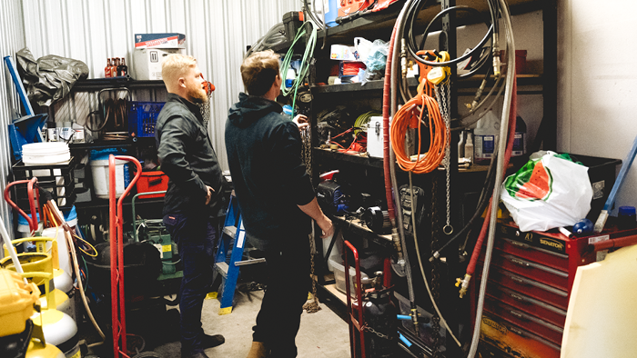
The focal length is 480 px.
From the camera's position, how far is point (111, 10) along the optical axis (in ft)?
16.0

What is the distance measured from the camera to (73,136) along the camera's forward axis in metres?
4.45

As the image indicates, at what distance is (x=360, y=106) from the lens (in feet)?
14.1

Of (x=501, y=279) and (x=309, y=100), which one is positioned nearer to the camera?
(x=501, y=279)

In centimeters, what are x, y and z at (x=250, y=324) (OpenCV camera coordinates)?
(-52, 112, 370)

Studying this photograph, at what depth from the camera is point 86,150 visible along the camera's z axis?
15.6 feet

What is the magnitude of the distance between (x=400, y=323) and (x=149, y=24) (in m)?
3.91

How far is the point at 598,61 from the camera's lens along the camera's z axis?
264 centimetres

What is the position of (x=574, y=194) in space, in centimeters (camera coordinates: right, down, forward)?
(117, 7, 220)

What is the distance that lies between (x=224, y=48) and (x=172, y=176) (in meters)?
2.83

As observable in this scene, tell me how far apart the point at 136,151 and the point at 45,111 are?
2.97 feet

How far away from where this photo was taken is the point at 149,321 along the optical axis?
3461 millimetres

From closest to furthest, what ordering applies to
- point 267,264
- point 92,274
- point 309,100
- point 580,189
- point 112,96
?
point 580,189, point 267,264, point 92,274, point 309,100, point 112,96

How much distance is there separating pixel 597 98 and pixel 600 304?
153cm

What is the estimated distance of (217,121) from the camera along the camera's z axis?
5285 millimetres

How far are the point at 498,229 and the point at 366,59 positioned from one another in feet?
4.65

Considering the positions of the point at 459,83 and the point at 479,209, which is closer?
the point at 479,209

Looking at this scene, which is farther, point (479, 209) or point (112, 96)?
point (112, 96)

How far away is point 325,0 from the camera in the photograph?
3.67 metres

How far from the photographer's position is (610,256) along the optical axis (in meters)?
1.77

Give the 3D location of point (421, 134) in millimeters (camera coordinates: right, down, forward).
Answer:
(602, -257, 2803)

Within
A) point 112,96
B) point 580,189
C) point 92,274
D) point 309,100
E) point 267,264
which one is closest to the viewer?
point 580,189

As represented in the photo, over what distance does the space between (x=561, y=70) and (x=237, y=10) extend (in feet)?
11.8
